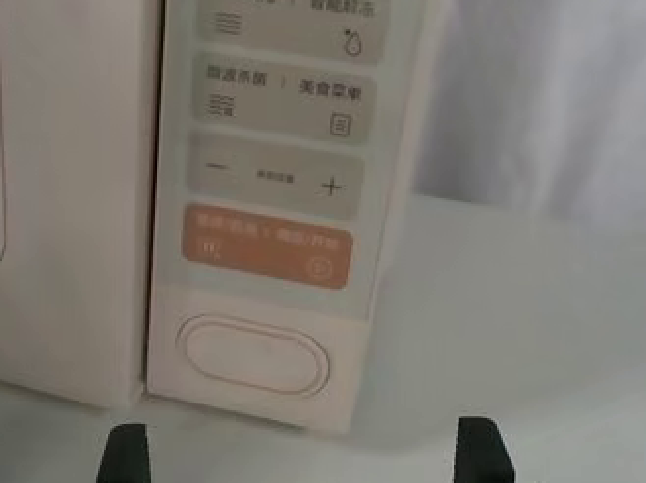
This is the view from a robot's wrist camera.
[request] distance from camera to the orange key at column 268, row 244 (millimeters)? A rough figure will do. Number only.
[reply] 266
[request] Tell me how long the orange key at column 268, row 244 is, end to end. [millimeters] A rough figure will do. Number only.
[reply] 59
